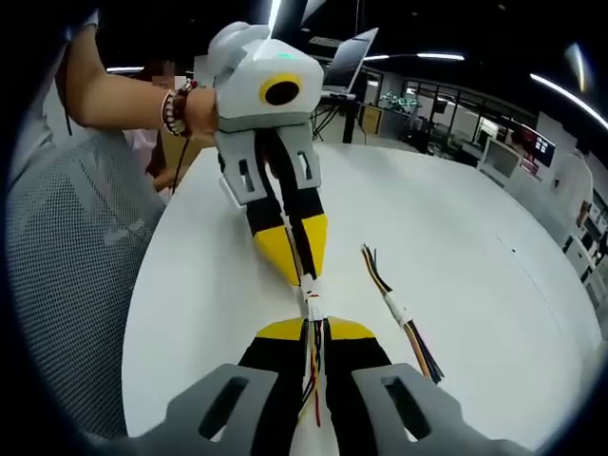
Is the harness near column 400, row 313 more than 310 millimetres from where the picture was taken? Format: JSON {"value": false}
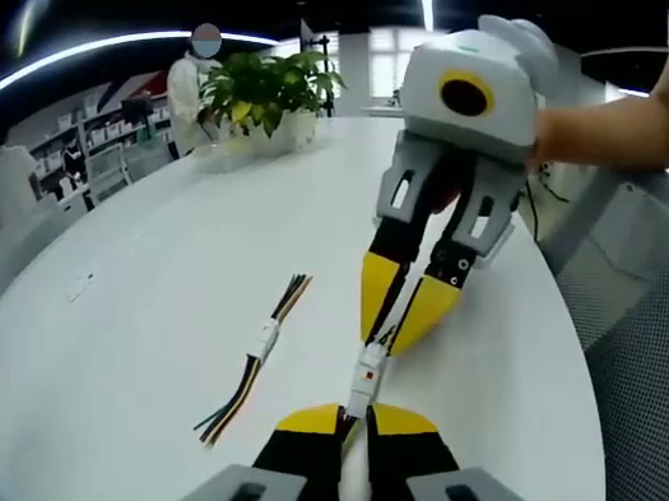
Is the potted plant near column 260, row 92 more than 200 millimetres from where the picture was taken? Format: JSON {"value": true}
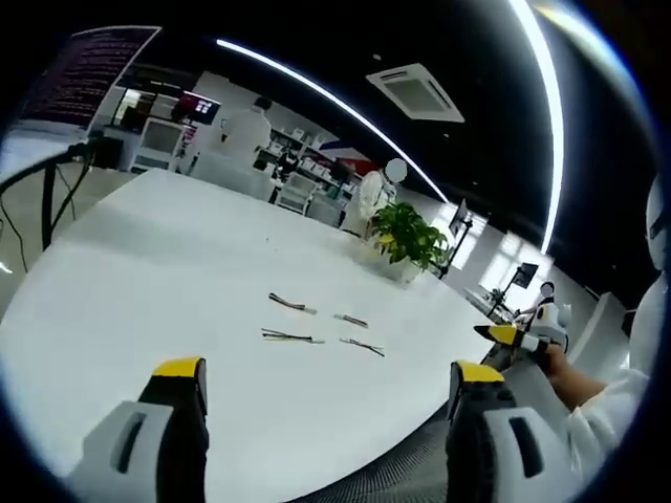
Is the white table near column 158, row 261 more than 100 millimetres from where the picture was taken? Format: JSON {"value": true}
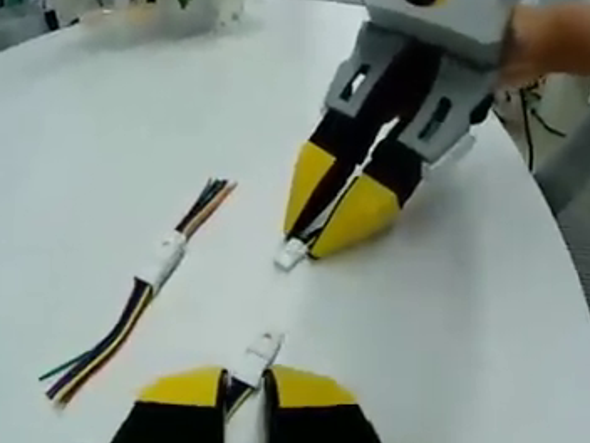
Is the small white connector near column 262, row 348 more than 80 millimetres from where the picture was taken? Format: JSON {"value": true}
